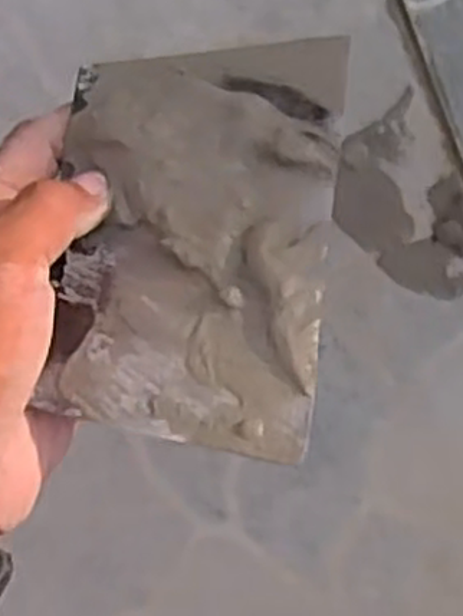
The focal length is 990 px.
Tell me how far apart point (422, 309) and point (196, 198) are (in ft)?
0.544

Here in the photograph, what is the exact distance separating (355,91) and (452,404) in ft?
0.476

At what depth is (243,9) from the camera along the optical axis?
436mm

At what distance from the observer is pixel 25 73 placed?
43.8 cm

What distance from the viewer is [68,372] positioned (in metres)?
0.305

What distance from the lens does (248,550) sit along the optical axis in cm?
44.2

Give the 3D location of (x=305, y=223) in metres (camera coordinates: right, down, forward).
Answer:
(0.023, -0.026, 0.304)

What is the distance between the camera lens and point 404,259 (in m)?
0.440

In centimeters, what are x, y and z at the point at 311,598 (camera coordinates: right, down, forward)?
(3.5, 12.5, 44.2)

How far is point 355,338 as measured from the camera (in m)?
0.440

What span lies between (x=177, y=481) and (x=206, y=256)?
163 mm

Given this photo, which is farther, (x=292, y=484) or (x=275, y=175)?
(x=292, y=484)

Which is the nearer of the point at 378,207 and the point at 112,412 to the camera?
the point at 112,412

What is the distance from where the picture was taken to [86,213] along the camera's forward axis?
310mm

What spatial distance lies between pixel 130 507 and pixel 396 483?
11.6 centimetres

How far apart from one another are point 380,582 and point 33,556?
14.9 centimetres

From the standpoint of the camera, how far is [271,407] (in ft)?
0.934

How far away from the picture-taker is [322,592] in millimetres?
442

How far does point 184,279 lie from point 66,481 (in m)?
0.158

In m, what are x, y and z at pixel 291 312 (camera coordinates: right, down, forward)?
(0.017, 0.001, 0.291)

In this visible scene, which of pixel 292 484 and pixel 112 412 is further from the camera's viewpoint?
pixel 292 484
